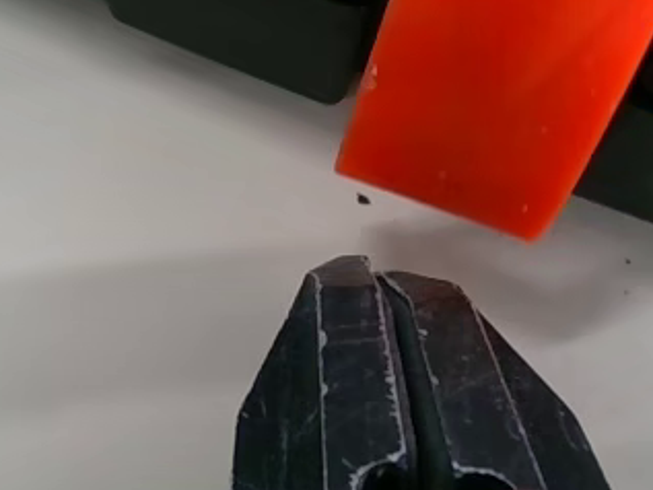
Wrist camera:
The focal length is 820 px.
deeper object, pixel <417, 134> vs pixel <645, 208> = Pixel <645, 208>.
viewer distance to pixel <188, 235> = 0.11m.
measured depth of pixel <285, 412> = 0.07m.
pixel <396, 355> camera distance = 0.07m.
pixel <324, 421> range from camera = 0.06m.
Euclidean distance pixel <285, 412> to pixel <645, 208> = 0.08m.
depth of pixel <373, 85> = 0.09m.
